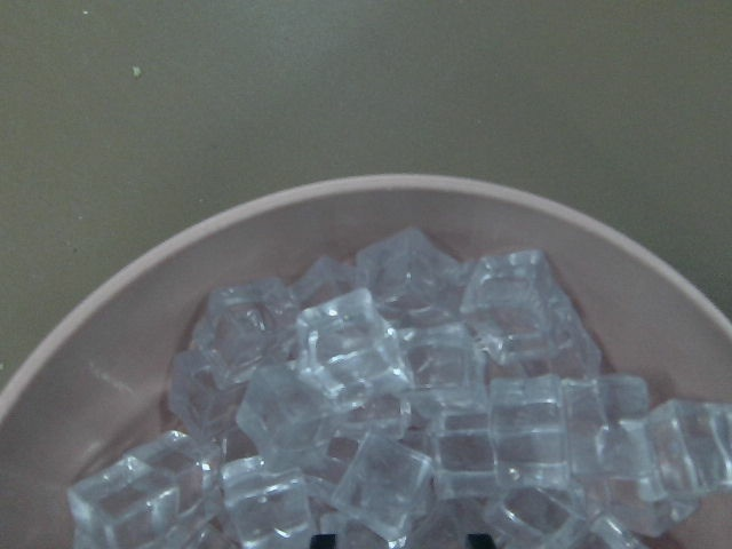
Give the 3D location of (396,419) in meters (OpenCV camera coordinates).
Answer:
(0.008, 0.040, 0.151)

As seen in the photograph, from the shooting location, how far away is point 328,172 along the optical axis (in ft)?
0.739

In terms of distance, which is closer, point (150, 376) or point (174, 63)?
point (150, 376)

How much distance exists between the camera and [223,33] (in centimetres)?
23.1

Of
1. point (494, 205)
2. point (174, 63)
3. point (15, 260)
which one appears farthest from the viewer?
point (174, 63)

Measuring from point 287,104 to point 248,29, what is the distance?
39mm

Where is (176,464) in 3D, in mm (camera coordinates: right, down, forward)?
(-53, 52, 148)

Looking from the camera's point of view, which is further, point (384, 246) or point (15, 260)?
point (15, 260)

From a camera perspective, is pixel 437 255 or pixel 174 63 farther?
pixel 174 63

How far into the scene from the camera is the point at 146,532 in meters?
0.139

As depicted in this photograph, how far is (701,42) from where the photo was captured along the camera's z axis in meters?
0.260

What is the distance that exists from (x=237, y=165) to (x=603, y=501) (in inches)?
7.02

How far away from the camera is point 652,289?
0.439ft

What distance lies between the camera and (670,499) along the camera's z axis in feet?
0.468

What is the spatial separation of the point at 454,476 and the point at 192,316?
0.086 metres

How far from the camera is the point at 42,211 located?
0.208m

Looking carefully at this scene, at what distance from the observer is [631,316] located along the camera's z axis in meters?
0.144

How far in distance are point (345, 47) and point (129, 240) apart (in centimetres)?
12.5

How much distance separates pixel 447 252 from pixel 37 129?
176 mm

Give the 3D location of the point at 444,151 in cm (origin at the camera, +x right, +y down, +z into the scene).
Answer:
(3.4, -5.5, 23.3)

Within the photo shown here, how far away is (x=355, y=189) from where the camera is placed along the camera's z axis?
122mm

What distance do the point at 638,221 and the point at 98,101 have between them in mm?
238

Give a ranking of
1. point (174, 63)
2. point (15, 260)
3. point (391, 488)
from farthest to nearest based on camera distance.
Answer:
1. point (174, 63)
2. point (15, 260)
3. point (391, 488)
